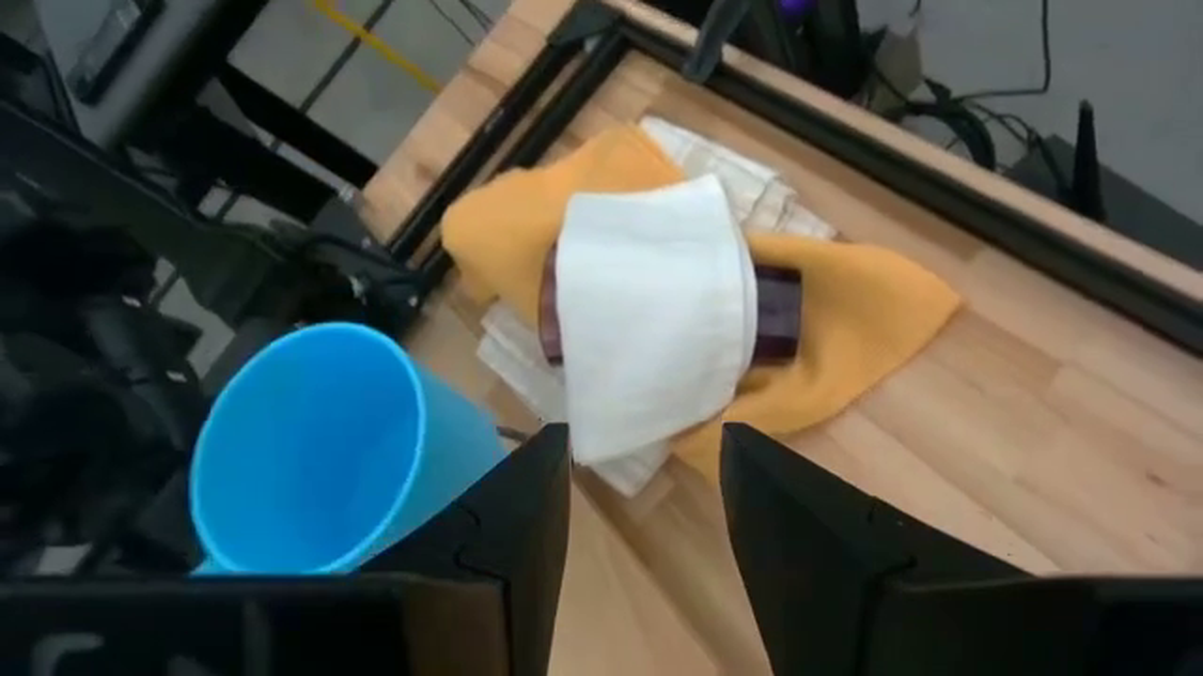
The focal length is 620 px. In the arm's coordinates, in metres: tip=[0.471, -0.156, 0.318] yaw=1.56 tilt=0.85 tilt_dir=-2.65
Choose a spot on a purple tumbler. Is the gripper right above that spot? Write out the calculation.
Purple tumbler: at (762, 299)
Going straight down, the gripper lands at: (867, 533)
Error right in the image ~ -0.030 m
Error up in the image ~ 0.131 m
Image right, in the arm's axes = (cos(yaw), sin(yaw)) = (cos(1.56), sin(1.56)) = (0.011, 1.000)
Image up, in the arm's axes = (-sin(yaw), cos(yaw)) = (-1.000, 0.011)
Move = error right * image right + error up * image up = -0.030 * (0.011, 1.000) + 0.131 * (-1.000, 0.011) = (-0.131, -0.029) m
Goal = tip + move = (0.471, -0.156) + (-0.131, -0.029) = (0.340, -0.185) m
Length of the move = sqrt((-0.131)**2 + (-0.029)**2) = 0.134 m
Lined up (within 0.02 m)? 0.134 >= 0.02, so no
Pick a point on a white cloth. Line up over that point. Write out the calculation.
White cloth: at (651, 308)
Going straight down, the gripper lands at: (867, 533)
Error right in the image ~ -0.089 m
Error up in the image ~ 0.125 m
Image right, in the arm's axes = (cos(yaw), sin(yaw)) = (cos(1.56), sin(1.56)) = (0.011, 1.000)
Image up, in the arm's axes = (-sin(yaw), cos(yaw)) = (-1.000, 0.011)
Move = error right * image right + error up * image up = -0.089 * (0.011, 1.000) + 0.125 * (-1.000, 0.011) = (-0.126, -0.088) m
Goal = tip + move = (0.471, -0.156) + (-0.126, -0.088) = (0.345, -0.244) m
Length of the move = sqrt((-0.126)**2 + (-0.088)**2) = 0.154 m
Lined up already (within 0.02 m)? 0.154 >= 0.02, so no
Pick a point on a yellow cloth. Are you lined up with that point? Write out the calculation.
Yellow cloth: at (856, 308)
Going straight down, the gripper lands at: (867, 533)
Error right in the image ~ 0.016 m
Error up in the image ~ 0.136 m
Image right, in the arm's axes = (cos(yaw), sin(yaw)) = (cos(1.56), sin(1.56)) = (0.011, 1.000)
Image up, in the arm's axes = (-sin(yaw), cos(yaw)) = (-1.000, 0.011)
Move = error right * image right + error up * image up = 0.016 * (0.011, 1.000) + 0.136 * (-1.000, 0.011) = (-0.136, 0.017) m
Goal = tip + move = (0.471, -0.156) + (-0.136, 0.017) = (0.335, -0.139) m
Length of the move = sqrt((-0.136)**2 + 0.017**2) = 0.137 m
Lined up (within 0.02 m)? 0.137 >= 0.02, so no
